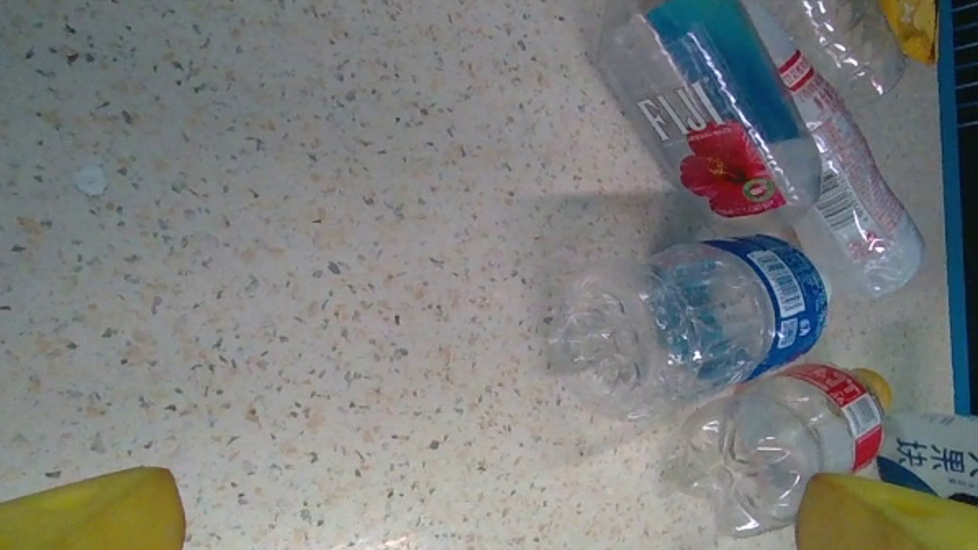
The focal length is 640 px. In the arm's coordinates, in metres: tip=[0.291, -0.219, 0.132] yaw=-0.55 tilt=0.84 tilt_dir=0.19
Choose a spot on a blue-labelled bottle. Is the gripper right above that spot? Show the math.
Blue-labelled bottle: at (718, 315)
Where the gripper would land: (229, 407)
Error right in the picture ≈ 0.166 m
Error up in the picture ≈ 0.026 m
Picture right, in the arm's axes = (cos(yaw), sin(yaw)) = (cos(-0.55), sin(-0.55)) = (0.853, -0.523)
Picture up, in the arm's axes = (-sin(yaw), cos(yaw)) = (0.523, 0.853)
Move = error right × picture right + error up × picture up = 0.166 × (0.853, -0.523) + 0.026 × (0.523, 0.853) = (0.155, -0.065) m
Target = tip + move = (0.291, -0.219) + (0.155, -0.065) = (0.446, -0.284) m
Distance to move = √(0.155² + (-0.065)²) = 0.168 m
Lined up (within 0.02 m)? 0.168 ≥ 0.02, so no
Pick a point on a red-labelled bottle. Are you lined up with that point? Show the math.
Red-labelled bottle: at (790, 439)
Where the gripper would land: (229, 407)
Error right in the picture ≈ 0.222 m
Error up in the picture ≈ -0.028 m
Picture right, in the arm's axes = (cos(yaw), sin(yaw)) = (cos(-0.55), sin(-0.55)) = (0.853, -0.523)
Picture up, in the arm's axes = (-sin(yaw), cos(yaw)) = (0.523, 0.853)
Move = error right × picture right + error up × picture up = 0.222 × (0.853, -0.523) + (-0.028) × (0.523, 0.853) = (0.175, -0.140) m
Target = tip + move = (0.291, -0.219) + (0.175, -0.140) = (0.466, -0.359) m
Distance to move = √(0.175² + (-0.140)²) = 0.224 m
Lined up (within 0.02 m)? 0.224 ≥ 0.02, so no
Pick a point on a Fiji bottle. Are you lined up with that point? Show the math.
Fiji bottle: at (708, 110)
Where the gripper would land: (229, 407)
Error right in the picture ≈ 0.177 m
Error up in the picture ≈ 0.112 m
Picture right, in the arm's axes = (cos(yaw), sin(yaw)) = (cos(-0.55), sin(-0.55)) = (0.853, -0.523)
Picture up, in the arm's axes = (-sin(yaw), cos(yaw)) = (0.523, 0.853)
Move = error right × picture right + error up × picture up = 0.177 × (0.853, -0.523) + 0.112 × (0.523, 0.853) = (0.210, 0.003) m
Target = tip + move = (0.291, -0.219) + (0.210, 0.003) = (0.501, -0.216) m
Distance to move = √(0.210² + 0.003²) = 0.210 m
Lined up (within 0.02 m)? 0.210 ≥ 0.02, so no
